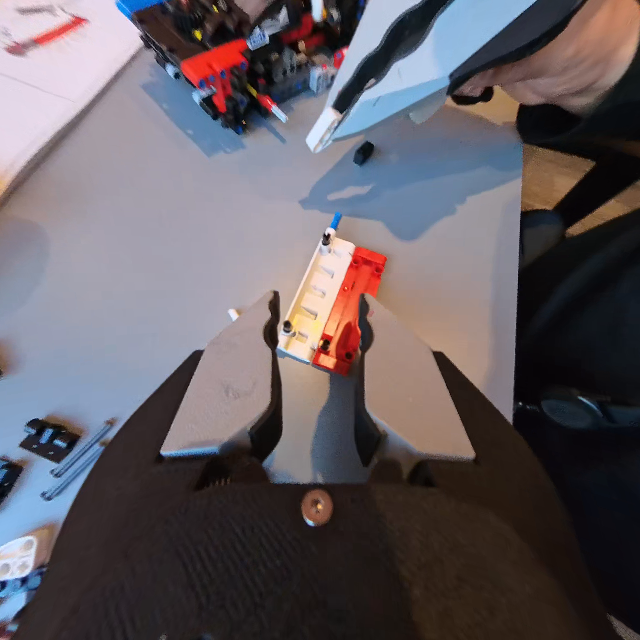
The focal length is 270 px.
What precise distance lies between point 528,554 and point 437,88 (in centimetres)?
18.3

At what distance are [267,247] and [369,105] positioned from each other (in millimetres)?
102

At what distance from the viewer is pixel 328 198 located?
0.208m

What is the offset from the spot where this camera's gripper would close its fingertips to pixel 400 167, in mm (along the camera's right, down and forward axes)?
(68, -113, 73)

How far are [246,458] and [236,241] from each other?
0.160 m

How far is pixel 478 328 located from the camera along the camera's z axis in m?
0.191

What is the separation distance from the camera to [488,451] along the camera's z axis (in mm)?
63

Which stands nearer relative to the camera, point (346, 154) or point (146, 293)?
point (146, 293)

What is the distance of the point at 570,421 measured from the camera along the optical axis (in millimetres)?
173

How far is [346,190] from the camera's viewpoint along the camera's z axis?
0.212m

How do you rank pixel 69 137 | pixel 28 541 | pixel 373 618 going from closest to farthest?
pixel 373 618 < pixel 28 541 < pixel 69 137

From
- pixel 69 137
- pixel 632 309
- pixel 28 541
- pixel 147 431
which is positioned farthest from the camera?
pixel 69 137

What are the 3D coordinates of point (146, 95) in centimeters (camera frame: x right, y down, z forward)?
(-14.0, -18.1, 21.6)

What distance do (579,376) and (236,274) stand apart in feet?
0.798

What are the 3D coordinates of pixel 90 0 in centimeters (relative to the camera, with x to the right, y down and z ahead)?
(-20.1, -28.0, 23.5)

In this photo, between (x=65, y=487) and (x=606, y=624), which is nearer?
(x=606, y=624)

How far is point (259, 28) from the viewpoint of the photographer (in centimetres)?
17.1

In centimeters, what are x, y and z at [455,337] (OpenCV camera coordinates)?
(9.4, 1.2, 18.7)

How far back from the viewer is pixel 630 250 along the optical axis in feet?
0.621

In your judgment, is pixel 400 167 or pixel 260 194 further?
pixel 400 167

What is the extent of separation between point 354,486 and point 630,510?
0.729 feet

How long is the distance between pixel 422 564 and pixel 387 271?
17.3cm

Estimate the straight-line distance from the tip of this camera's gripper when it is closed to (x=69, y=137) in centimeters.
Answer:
22.3

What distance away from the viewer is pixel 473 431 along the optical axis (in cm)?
6.7

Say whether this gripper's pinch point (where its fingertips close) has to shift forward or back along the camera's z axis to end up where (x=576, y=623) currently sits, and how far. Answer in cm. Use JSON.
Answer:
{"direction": "back", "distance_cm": 11.3}

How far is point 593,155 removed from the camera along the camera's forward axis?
304 millimetres

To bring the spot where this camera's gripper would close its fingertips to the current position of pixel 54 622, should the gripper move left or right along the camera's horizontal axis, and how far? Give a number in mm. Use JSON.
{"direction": "left", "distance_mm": 40}
